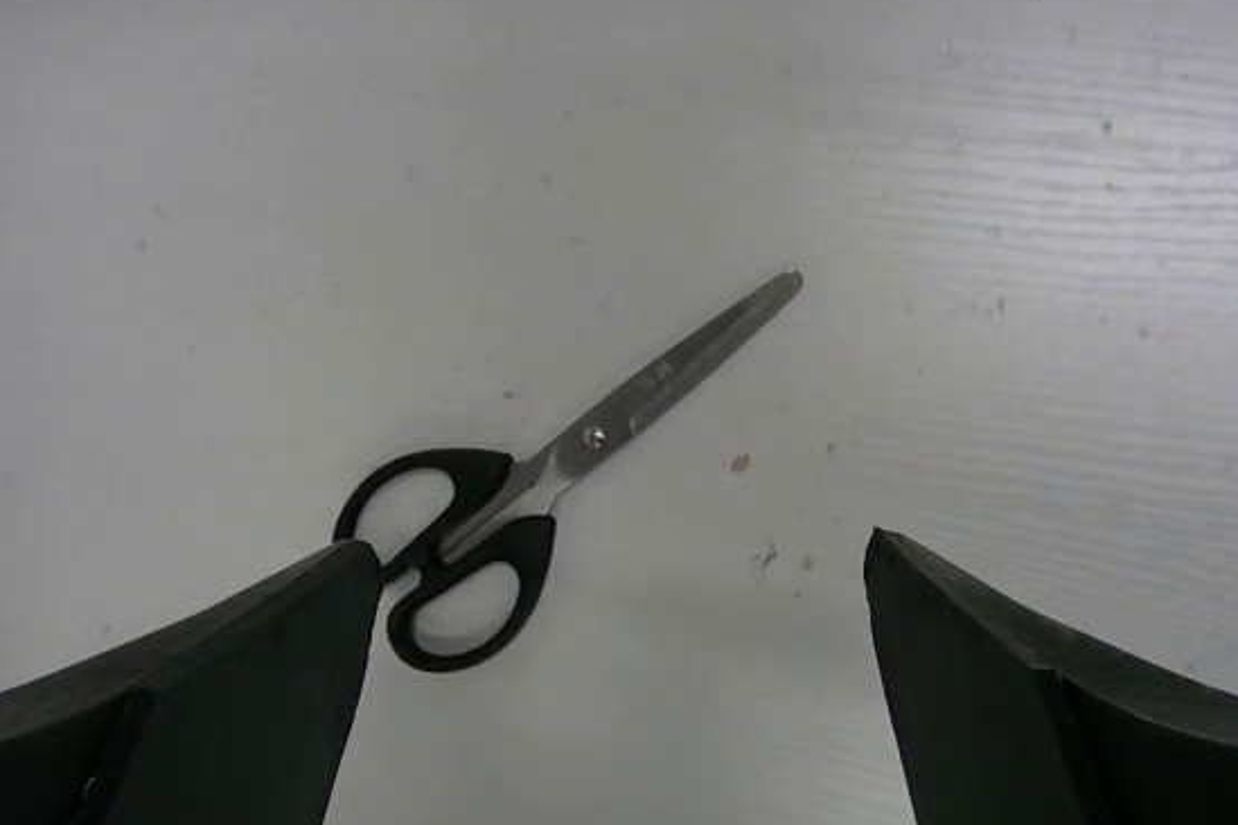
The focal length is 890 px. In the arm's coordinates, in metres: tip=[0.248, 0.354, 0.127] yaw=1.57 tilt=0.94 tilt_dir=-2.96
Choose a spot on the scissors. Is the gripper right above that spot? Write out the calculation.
Scissors: pixel (499, 519)
Spot straight below the gripper: (724, 524)
Error right in the image ~ -0.065 m
Error up in the image ~ 0.002 m
Image right, in the arm's axes = (cos(yaw), sin(yaw)) = (cos(1.57), sin(1.57)) = (0.001, 1.000)
Image up, in the arm's axes = (-sin(yaw), cos(yaw)) = (-1.000, 0.001)
Move = error right * image right + error up * image up = -0.065 * (0.001, 1.000) + 0.002 * (-1.000, 0.001) = (-0.002, -0.065) m
Target = tip + move = (0.248, 0.354) + (-0.002, -0.065) = (0.246, 0.289) m
Length of the move = sqrt((-0.002)**2 + (-0.065)**2) = 0.065 m
Lined up (within 0.02 m)? 0.065 >= 0.02, so no
